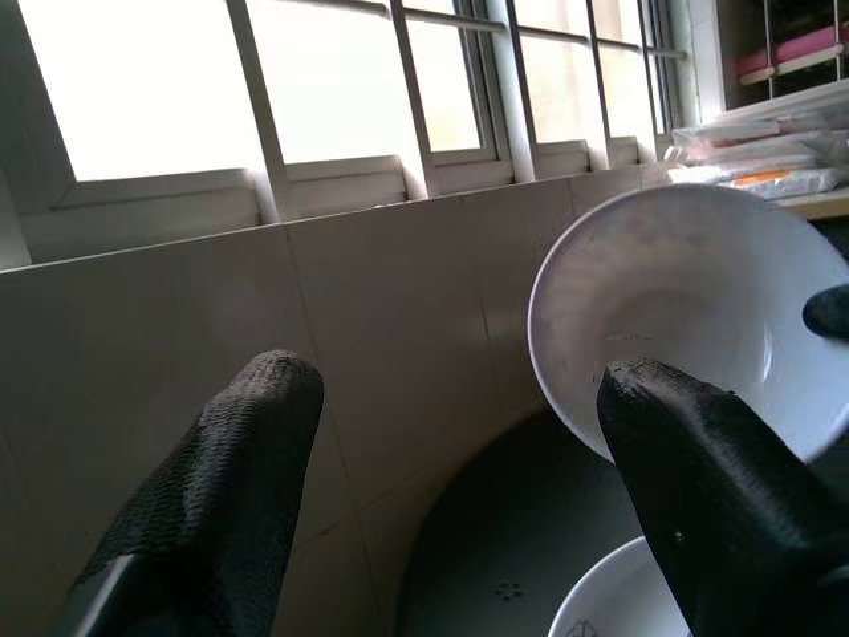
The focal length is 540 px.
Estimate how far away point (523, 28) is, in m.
0.737
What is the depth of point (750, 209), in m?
0.243
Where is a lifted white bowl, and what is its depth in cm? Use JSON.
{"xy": [677, 311], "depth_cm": 27.1}
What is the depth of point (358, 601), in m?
0.456
